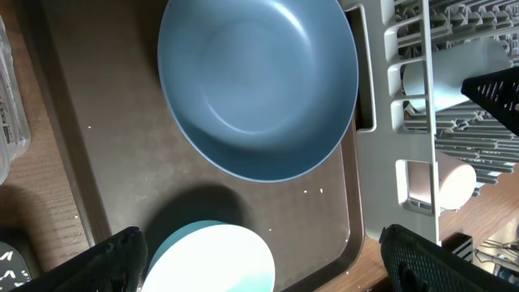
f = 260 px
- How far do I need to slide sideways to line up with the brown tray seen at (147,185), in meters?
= 0.101 left
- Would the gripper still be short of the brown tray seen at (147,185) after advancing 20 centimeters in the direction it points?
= no
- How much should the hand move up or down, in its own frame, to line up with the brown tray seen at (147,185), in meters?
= 0.062 down
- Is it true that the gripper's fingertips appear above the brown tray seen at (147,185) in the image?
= no
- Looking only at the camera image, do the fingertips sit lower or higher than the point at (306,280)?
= higher
